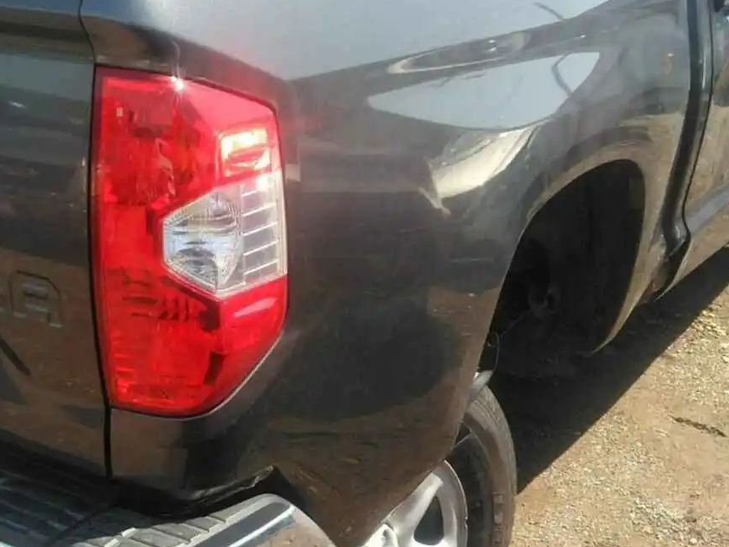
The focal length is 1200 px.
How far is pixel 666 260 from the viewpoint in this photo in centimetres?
321

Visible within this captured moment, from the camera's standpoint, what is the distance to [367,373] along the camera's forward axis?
188cm

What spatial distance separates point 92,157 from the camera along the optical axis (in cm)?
154

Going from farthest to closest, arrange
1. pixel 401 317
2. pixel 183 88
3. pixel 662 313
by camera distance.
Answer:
pixel 662 313 > pixel 401 317 > pixel 183 88

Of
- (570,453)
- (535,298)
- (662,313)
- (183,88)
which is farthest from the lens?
(662,313)

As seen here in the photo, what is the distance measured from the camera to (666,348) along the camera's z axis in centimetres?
462

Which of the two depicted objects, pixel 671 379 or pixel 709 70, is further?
pixel 671 379

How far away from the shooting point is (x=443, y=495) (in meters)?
2.48

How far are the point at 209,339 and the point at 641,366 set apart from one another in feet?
10.1

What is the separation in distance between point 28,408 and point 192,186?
45 cm

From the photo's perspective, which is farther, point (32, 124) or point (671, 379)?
point (671, 379)

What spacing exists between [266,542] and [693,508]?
6.80ft

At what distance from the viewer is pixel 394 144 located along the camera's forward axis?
1842 mm

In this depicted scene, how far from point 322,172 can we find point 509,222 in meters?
0.53

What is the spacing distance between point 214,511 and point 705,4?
6.26 ft

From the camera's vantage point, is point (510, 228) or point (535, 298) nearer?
point (510, 228)

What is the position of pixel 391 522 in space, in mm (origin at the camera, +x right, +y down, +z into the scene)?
(47, 476, 2353)

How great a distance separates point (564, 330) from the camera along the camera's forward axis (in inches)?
121

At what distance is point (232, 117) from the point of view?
1.56 metres

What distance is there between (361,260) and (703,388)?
2.77m

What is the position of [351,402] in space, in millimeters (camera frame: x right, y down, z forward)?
(-22, 198, 1879)

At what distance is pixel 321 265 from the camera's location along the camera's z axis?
174 cm

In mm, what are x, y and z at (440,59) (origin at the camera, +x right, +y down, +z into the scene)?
(121, -347, 1958)
